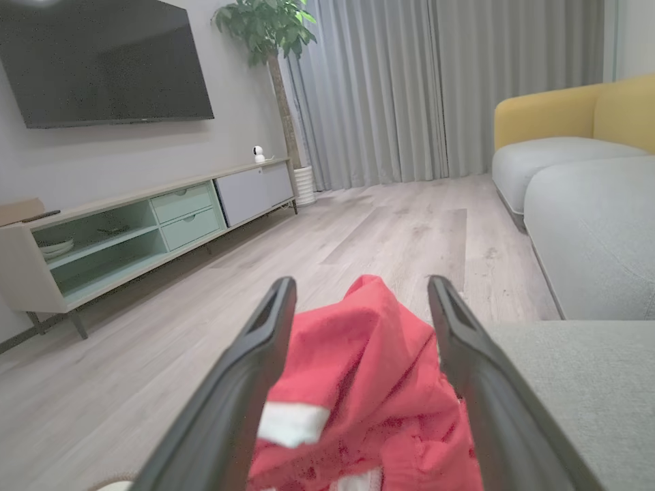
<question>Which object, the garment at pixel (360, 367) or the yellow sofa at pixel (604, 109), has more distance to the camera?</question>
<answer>The yellow sofa.</answer>
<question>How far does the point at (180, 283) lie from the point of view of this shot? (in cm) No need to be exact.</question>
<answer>187 cm.</answer>
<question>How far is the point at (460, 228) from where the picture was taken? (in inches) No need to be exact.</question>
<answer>73 in.</answer>
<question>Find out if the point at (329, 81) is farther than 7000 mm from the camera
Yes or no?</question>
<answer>No.</answer>
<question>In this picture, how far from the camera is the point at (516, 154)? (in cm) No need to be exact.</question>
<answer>183 cm.</answer>
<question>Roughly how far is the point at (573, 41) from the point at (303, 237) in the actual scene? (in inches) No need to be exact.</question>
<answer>115 in.</answer>
